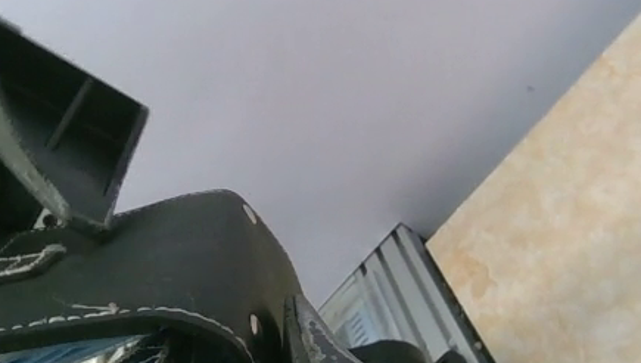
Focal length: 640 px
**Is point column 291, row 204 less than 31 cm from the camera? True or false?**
false

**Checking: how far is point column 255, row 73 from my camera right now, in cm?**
66.9 cm

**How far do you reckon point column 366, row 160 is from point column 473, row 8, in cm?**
19.6 cm

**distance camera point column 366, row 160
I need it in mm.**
746 mm

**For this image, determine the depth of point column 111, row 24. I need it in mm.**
617 mm

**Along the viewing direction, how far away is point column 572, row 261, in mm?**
569 mm

